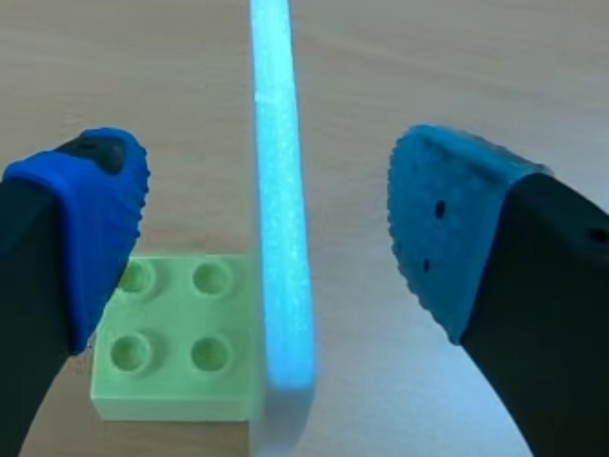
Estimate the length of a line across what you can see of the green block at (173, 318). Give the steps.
Real span ~ 3.4 cm
Opposite edges: (173, 255), (173, 419)
Apparent span = 419 - 255 = 164 px
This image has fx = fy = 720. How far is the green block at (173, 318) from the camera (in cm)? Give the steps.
Depth = focal length * real span / apparent span = 720 * 3.4 / 164 = 14.9 cm
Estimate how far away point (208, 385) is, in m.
0.14
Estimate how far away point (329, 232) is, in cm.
18.6
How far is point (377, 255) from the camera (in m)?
0.18
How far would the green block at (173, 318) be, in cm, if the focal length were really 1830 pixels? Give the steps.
Depth = focal length * real span / apparent span = 1830 * 3.4 / 164 = 37.9 cm
